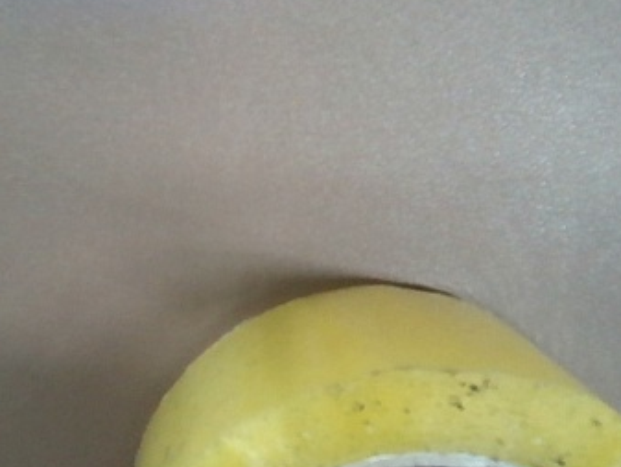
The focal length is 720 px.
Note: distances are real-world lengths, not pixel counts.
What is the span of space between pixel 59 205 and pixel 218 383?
52 mm

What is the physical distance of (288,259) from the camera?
15.6 cm

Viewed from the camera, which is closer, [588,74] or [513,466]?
[513,466]

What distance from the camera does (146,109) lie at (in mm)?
146

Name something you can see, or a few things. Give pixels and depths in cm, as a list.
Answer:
- tape (410, 405): 10.9 cm

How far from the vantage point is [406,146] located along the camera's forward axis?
155 millimetres

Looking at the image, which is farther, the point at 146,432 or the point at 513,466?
the point at 146,432

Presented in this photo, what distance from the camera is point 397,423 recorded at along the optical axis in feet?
0.36

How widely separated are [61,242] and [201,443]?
0.06 m

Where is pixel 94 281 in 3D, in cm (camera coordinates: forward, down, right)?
(15.2, 1.0, -4.7)

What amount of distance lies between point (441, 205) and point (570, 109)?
0.03 m

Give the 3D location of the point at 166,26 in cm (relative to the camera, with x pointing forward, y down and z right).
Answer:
(14.3, -4.0, -2.9)

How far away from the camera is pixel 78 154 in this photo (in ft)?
0.48

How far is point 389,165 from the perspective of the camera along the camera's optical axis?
155mm

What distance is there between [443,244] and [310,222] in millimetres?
29

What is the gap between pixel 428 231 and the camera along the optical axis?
0.522 feet

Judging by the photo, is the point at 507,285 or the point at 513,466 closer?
the point at 513,466

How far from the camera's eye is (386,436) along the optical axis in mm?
109
